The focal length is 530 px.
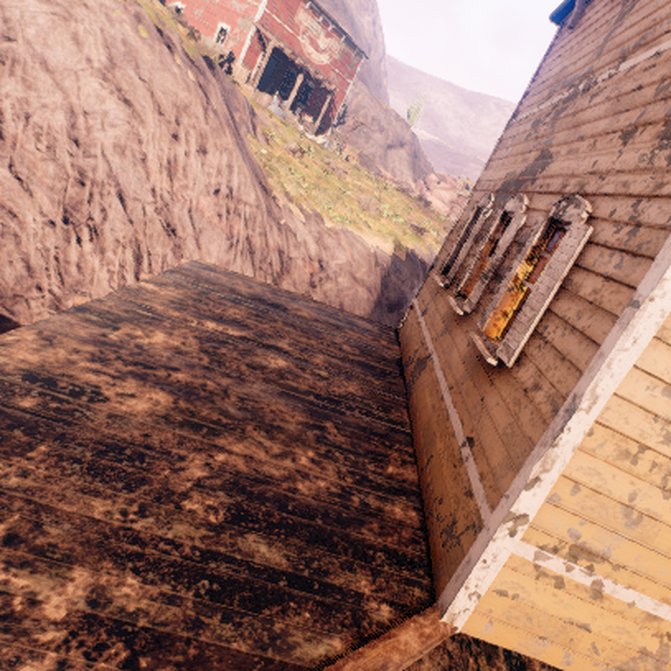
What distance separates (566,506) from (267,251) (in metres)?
16.0

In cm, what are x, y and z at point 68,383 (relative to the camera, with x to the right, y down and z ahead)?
(-239, 43, 522)

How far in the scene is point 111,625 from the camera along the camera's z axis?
120 inches

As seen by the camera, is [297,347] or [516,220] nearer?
[516,220]

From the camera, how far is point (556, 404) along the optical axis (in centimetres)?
348

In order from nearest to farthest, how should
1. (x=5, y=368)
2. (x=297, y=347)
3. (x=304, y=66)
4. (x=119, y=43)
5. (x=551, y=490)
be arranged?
1. (x=551, y=490)
2. (x=5, y=368)
3. (x=297, y=347)
4. (x=119, y=43)
5. (x=304, y=66)

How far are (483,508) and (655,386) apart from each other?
1.50 metres

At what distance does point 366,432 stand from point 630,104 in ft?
14.3

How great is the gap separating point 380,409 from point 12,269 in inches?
418

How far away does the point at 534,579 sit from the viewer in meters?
3.56

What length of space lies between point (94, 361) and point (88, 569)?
2.82 metres

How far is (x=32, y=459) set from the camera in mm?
4122

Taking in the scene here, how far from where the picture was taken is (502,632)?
370 cm

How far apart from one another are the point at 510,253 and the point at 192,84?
1428cm

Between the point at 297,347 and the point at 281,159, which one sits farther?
the point at 281,159

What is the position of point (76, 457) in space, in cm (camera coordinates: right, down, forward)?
(-189, 91, 427)

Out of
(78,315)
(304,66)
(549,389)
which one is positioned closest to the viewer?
(549,389)

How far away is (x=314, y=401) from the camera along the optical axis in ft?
21.6

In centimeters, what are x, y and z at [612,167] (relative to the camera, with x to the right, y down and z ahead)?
(244, -148, 432)

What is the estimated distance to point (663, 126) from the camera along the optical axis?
379 centimetres

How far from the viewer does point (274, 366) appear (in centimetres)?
720

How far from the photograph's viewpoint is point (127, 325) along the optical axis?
22.7ft
